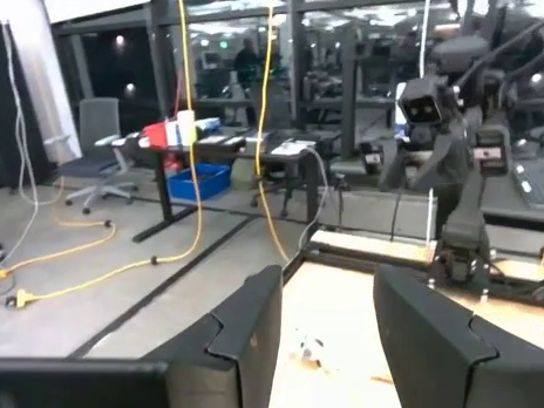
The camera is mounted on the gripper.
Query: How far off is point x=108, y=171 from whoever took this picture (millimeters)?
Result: 3866 millimeters
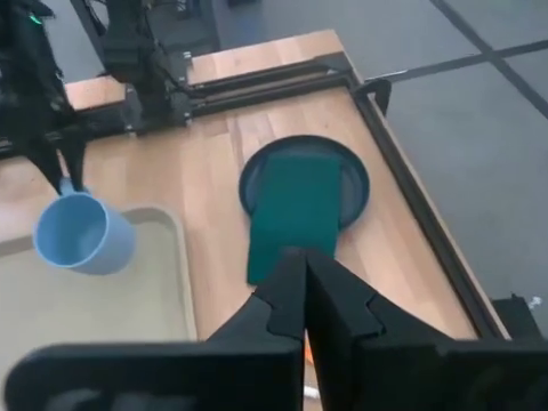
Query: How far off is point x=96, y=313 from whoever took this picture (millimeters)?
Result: 501 millimeters
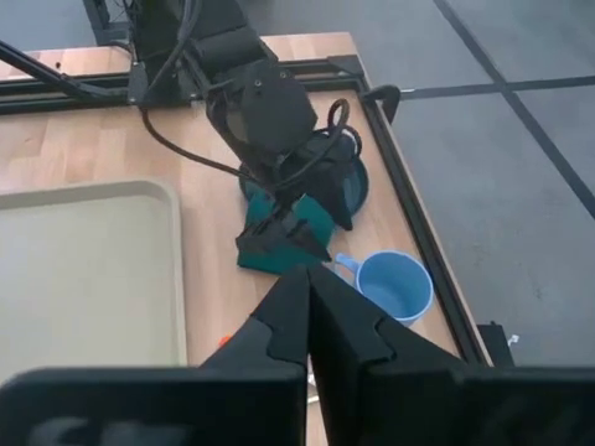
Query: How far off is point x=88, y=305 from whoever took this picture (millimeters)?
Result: 502 millimeters
